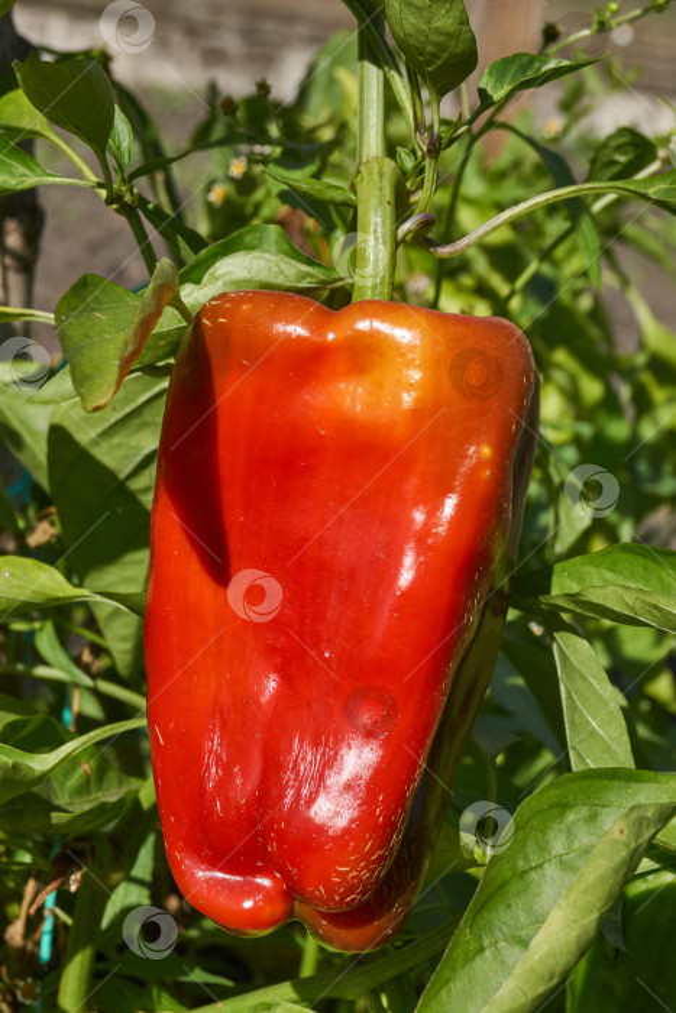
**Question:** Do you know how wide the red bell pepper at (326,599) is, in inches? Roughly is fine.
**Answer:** approx. 3 in

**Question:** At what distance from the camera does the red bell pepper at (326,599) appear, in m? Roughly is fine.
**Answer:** approx. 0.35 m

